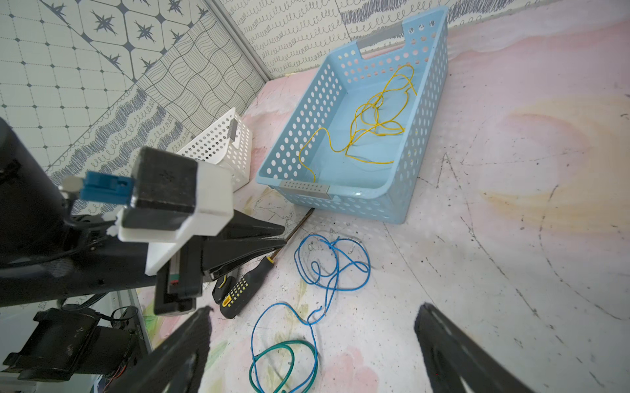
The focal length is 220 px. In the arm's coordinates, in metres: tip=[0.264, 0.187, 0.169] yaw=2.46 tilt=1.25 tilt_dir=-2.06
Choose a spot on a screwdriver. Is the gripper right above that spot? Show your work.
Screwdriver: pixel (248, 285)
Spot straight below the gripper: (399, 363)
Error right in the picture: about -0.182 m
Error up in the picture: about 0.088 m
Picture right, in the arm's axes = (cos(yaw), sin(yaw)) = (cos(2.46), sin(2.46)) = (-0.777, 0.630)
Picture up, in the arm's axes = (-sin(yaw), cos(yaw)) = (-0.630, -0.777)
Move = error right * picture right + error up * picture up = -0.182 * (-0.777, 0.630) + 0.088 * (-0.630, -0.777) = (0.086, -0.183) m
Target = tip + move = (0.264, 0.187) + (0.086, -0.183) = (0.350, 0.004) m
Length of the move = sqrt(0.086^2 + (-0.183)^2) = 0.202 m
Lined up (within 0.02 m)? 0.202 >= 0.02, so no
